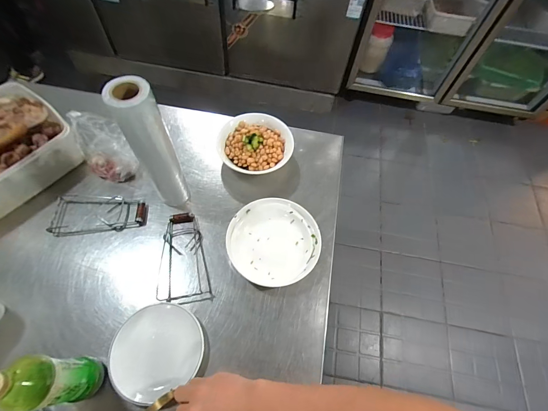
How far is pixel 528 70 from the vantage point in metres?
1.786

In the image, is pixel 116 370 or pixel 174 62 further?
pixel 174 62

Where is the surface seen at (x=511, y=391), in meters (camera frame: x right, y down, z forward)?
(0.977, 0.764, 1.207)

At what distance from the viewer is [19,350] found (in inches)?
20.67

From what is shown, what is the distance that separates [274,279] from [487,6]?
5.584 feet

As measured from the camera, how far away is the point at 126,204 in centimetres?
68.2

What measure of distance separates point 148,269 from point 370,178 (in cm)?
146.5

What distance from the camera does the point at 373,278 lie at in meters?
1.433

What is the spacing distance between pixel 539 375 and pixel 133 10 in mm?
2574

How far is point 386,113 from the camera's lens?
6.103 feet

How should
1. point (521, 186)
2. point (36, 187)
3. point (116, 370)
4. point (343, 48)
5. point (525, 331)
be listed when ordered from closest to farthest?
point (116, 370) < point (36, 187) < point (525, 331) < point (343, 48) < point (521, 186)

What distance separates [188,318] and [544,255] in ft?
5.914

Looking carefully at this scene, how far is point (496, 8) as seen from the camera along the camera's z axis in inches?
54.39

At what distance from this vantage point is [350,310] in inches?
53.09

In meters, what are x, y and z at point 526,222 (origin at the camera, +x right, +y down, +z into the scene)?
(1.449, 0.100, 1.681)

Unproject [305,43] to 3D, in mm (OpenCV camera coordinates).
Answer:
(171, -891, 1616)

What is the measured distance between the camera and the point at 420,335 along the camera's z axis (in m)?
1.310

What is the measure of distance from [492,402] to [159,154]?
1.549 meters

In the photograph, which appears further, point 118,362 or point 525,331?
point 525,331

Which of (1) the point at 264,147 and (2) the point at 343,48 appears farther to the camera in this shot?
(2) the point at 343,48

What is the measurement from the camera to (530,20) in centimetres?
153.4

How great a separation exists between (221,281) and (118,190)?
343 millimetres

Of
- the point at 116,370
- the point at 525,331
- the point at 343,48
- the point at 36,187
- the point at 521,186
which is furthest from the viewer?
the point at 521,186
